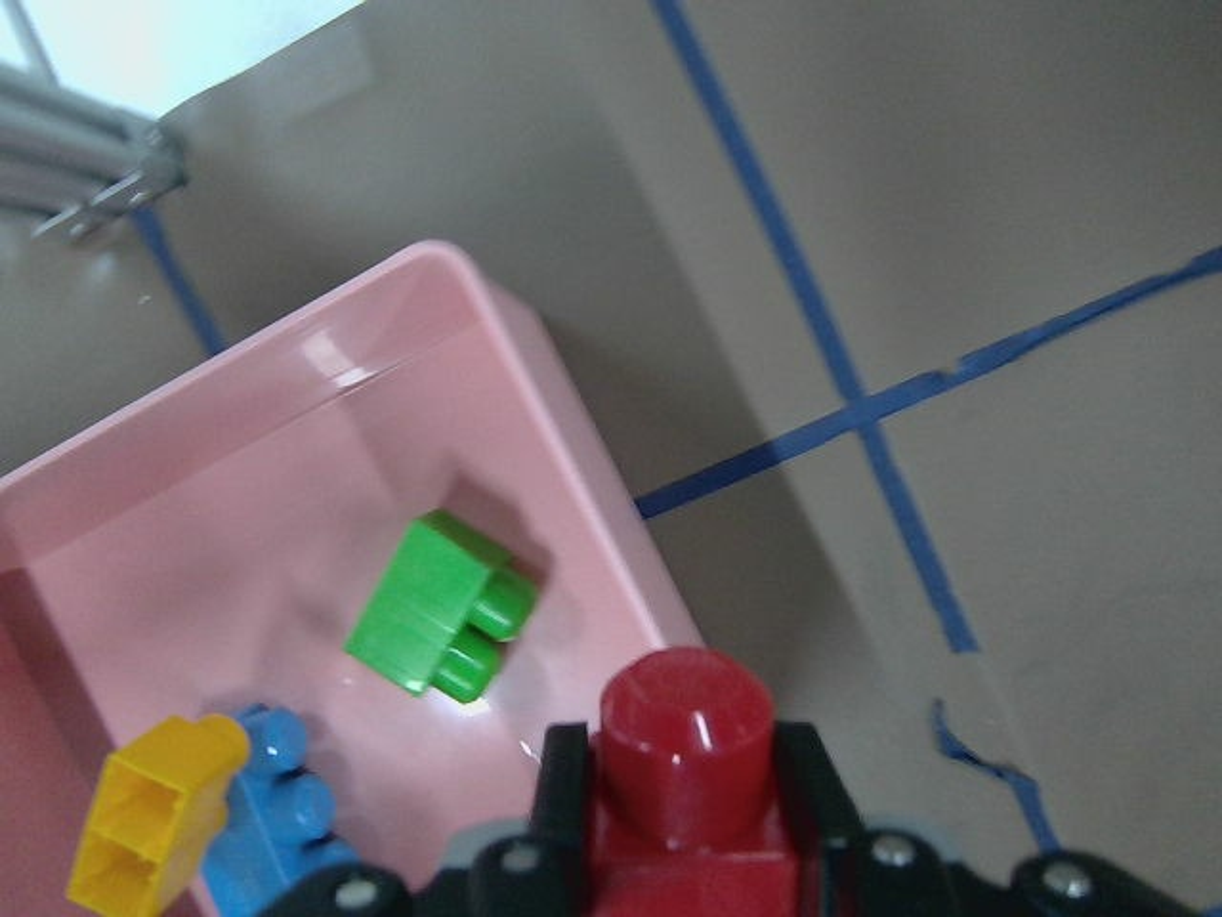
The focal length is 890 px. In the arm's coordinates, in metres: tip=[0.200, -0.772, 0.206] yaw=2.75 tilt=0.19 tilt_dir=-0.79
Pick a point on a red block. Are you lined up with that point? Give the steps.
Red block: at (690, 757)
Going straight down, the gripper lands at: (680, 778)
Gap right in the image ≈ 0.006 m
Gap up in the image ≈ 0.015 m
Image right, in the arm's axes = (cos(yaw), sin(yaw)) = (cos(2.75), sin(2.75)) = (-0.924, 0.382)
Image up, in the arm's axes = (-sin(yaw), cos(yaw)) = (-0.382, -0.924)
Move = gap right · image right + gap up · image up = 0.006 · (-0.924, 0.382) + 0.015 · (-0.382, -0.924) = (-0.011, -0.012) m
New position = tip + move = (0.200, -0.772) + (-0.011, -0.012) = (0.189, -0.784) m
Distance to move = √((-0.011)² + (-0.012)²) = 0.016 m
Lined up (within 0.02 m)? 0.016 < 0.02, so yes
